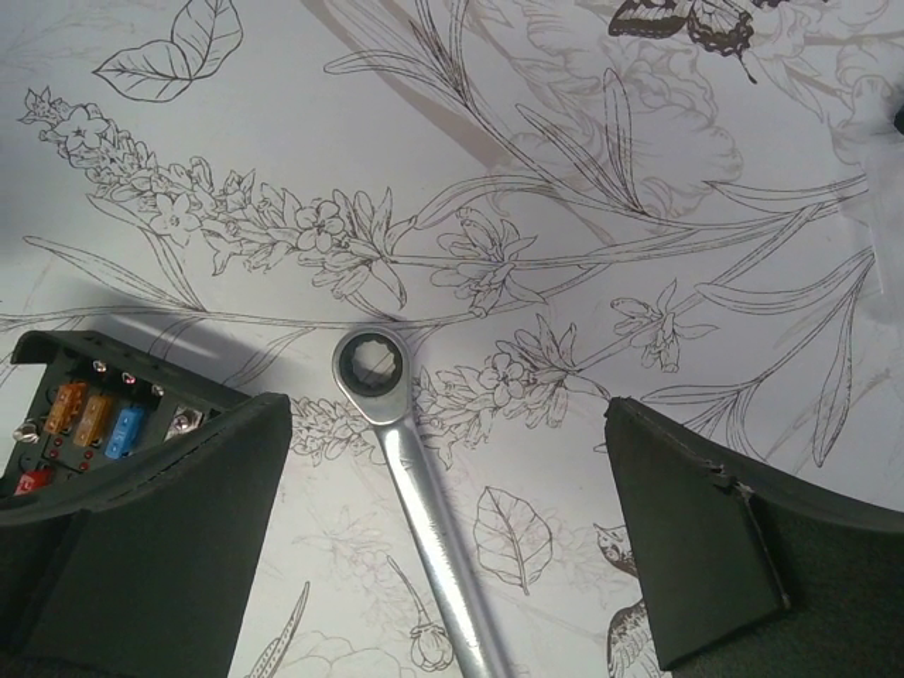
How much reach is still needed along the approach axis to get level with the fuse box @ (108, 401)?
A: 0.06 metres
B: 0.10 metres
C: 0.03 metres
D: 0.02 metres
C
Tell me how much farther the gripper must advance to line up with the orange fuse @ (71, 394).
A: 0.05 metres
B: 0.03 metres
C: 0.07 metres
B
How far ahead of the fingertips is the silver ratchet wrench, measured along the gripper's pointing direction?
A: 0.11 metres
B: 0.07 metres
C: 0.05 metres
C
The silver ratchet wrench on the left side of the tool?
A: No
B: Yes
B
